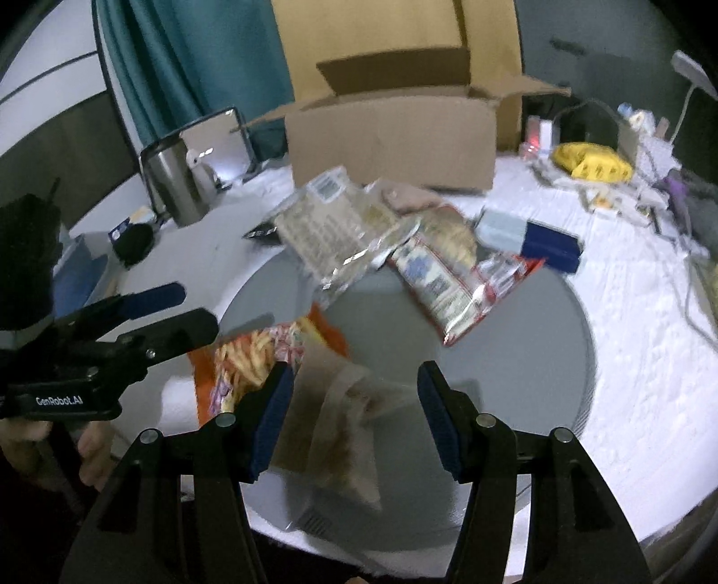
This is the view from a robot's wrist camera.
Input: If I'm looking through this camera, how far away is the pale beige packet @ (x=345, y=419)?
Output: 13.2cm
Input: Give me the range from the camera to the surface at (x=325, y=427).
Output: 12.6cm
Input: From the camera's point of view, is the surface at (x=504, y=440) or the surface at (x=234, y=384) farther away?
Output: the surface at (x=234, y=384)
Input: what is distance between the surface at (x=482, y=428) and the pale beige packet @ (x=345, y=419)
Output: 8.0cm
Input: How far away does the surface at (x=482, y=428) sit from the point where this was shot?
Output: 6.9cm
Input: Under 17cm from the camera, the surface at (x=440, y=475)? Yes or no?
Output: yes
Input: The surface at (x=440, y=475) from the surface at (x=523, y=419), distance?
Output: 5.7cm
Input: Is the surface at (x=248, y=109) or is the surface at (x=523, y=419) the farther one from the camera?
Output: the surface at (x=248, y=109)
